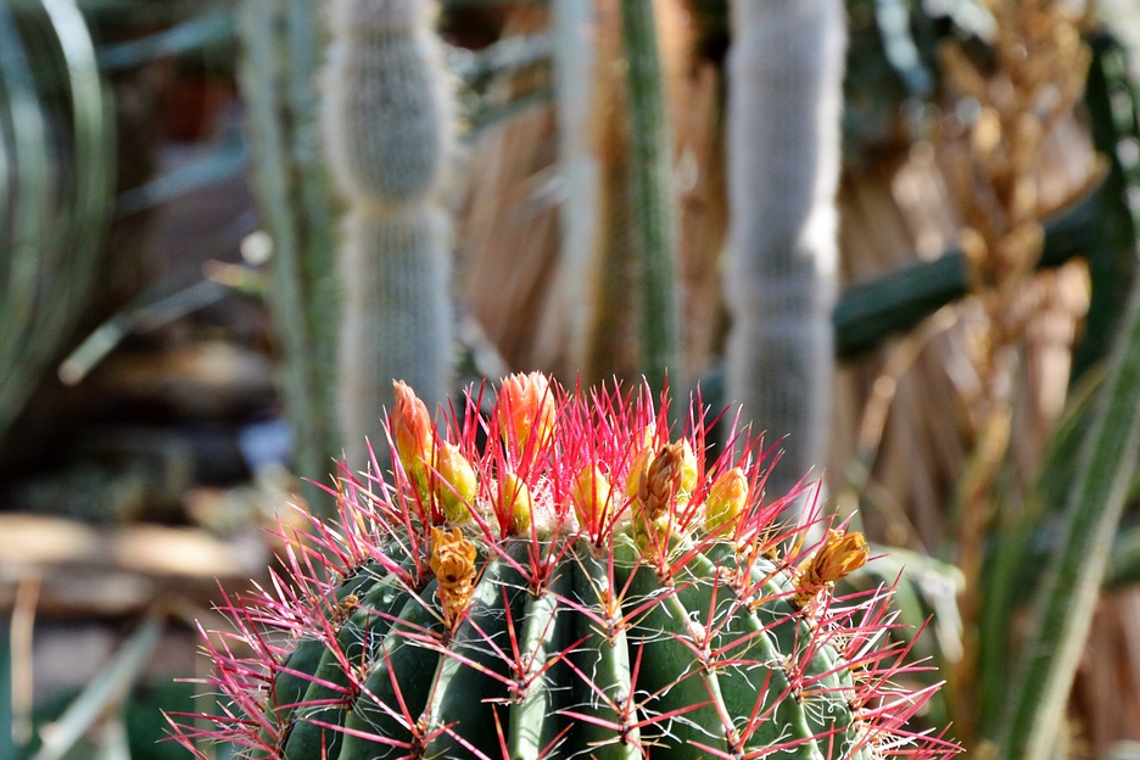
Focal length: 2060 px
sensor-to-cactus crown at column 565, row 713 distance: 76.6 centimetres
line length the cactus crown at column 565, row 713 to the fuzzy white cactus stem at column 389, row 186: 50.8 centimetres
